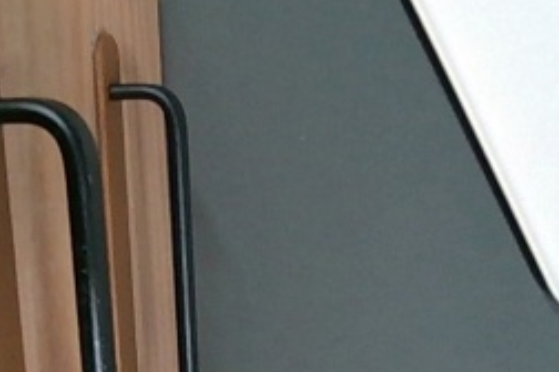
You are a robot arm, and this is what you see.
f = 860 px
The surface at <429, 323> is 0.0 centimeters above the table.
